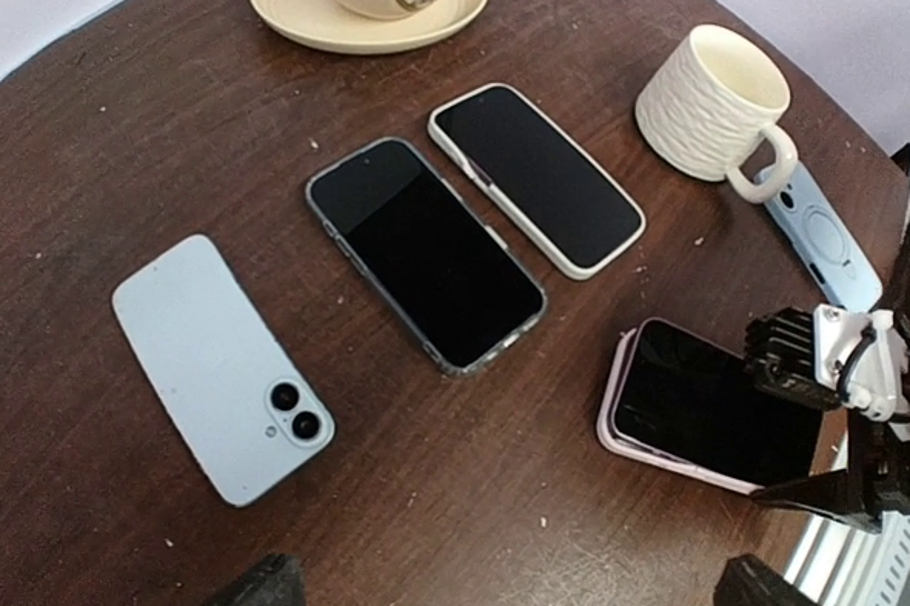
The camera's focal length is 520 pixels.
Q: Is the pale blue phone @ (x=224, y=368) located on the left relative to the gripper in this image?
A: Yes.
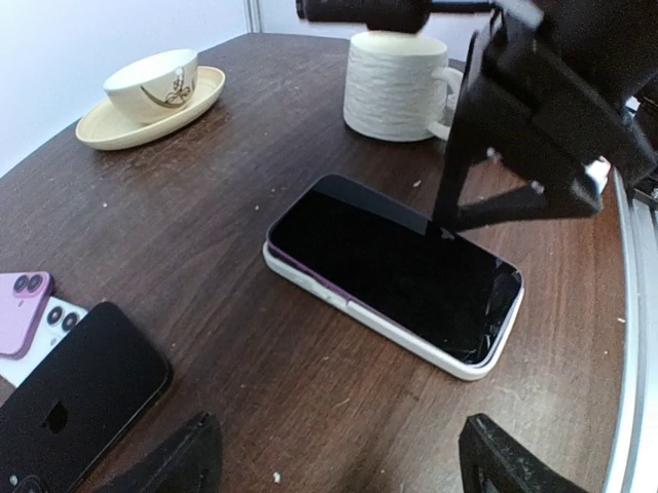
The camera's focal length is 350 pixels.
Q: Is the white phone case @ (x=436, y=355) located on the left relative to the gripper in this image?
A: No.
